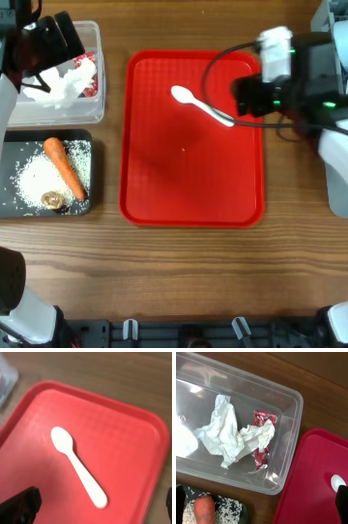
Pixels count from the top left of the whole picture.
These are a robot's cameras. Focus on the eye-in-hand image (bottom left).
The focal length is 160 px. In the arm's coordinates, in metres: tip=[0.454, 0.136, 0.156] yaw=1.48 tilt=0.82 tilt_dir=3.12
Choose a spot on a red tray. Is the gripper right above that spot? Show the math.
Red tray: at (137, 443)
Going straight down, the gripper lands at: (109, 498)
Error right in the picture ~ 0.051 m
Error up in the picture ~ 0.091 m
Picture right, in the arm's axes = (cos(yaw), sin(yaw)) = (cos(1.48), sin(1.48)) = (0.091, 0.996)
Picture up, in the arm's axes = (-sin(yaw), cos(yaw)) = (-0.996, 0.091)
Move = error right * picture right + error up * picture up = 0.051 * (0.091, 0.996) + 0.091 * (-0.996, 0.091) = (-0.086, 0.059) m
New position = tip + move = (0.454, 0.136) + (-0.086, 0.059) = (0.368, 0.195) m
Distance to move = sqrt((-0.086)**2 + 0.059**2) = 0.104 m
Lined up (within 0.02 m)? 0.104 >= 0.02, so no
